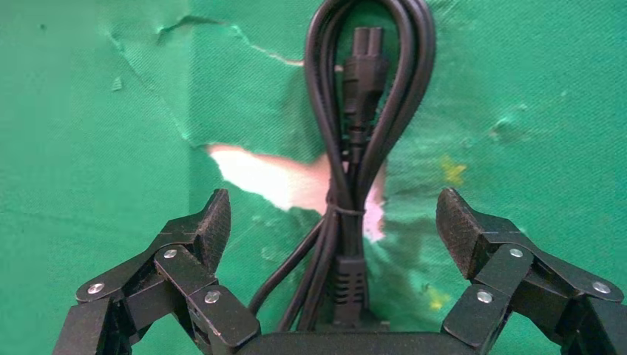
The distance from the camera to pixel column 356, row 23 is 188 millimetres.
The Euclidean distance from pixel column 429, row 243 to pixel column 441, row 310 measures 48 millimetres.
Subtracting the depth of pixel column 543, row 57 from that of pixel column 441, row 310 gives 39 millimetres.
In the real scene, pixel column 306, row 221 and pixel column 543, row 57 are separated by 169 millimetres, point to point.
